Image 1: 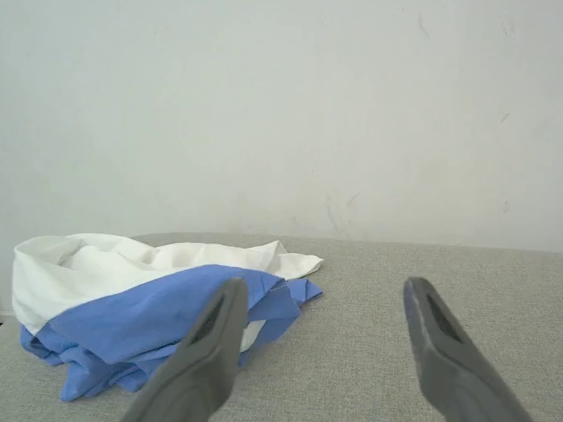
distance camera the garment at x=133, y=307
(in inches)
9.5 in
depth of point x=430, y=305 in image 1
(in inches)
3.4 in
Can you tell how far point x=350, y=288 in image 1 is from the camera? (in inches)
14.5 in
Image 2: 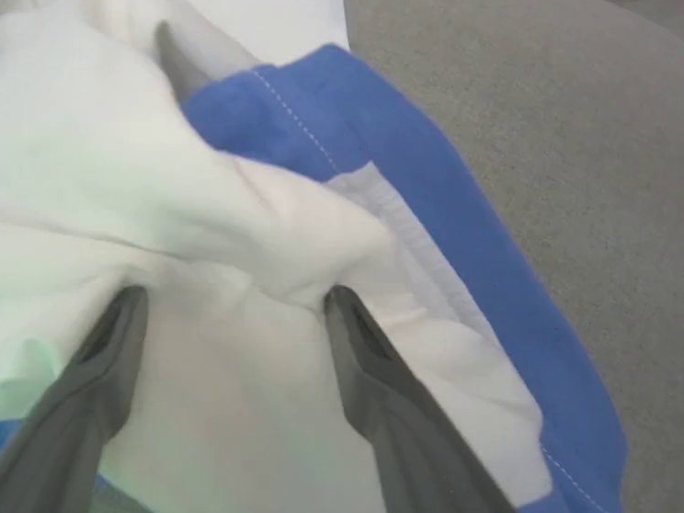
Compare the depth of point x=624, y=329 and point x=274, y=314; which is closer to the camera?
Point x=274, y=314
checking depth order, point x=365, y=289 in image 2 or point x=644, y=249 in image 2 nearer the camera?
Point x=365, y=289 in image 2
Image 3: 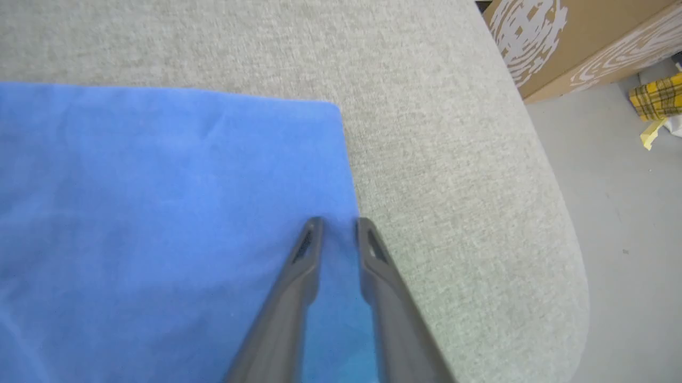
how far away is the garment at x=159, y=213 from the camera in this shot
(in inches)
3.5 in
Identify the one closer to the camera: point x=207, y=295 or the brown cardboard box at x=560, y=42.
Point x=207, y=295
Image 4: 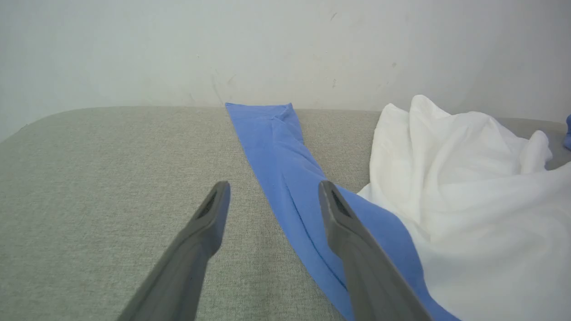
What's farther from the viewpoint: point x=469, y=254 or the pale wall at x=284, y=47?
The pale wall at x=284, y=47
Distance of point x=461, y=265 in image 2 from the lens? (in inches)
5.9 in
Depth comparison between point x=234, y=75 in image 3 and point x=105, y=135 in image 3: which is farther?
Point x=234, y=75 in image 3
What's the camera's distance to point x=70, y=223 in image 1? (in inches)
30.5 in
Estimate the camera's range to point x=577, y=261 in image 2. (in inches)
9.0 in
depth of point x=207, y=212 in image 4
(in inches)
3.3 in
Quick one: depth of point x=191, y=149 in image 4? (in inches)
10.1 in
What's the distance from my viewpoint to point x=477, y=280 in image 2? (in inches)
6.0 in
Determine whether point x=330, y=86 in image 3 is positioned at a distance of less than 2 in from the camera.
No
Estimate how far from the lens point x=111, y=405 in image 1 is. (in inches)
11.0 in
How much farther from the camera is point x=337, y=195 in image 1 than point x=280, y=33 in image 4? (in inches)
7.1 in
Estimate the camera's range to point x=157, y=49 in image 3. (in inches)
4.0 in
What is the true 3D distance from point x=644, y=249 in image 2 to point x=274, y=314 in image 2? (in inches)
8.2 in
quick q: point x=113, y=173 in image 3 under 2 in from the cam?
No
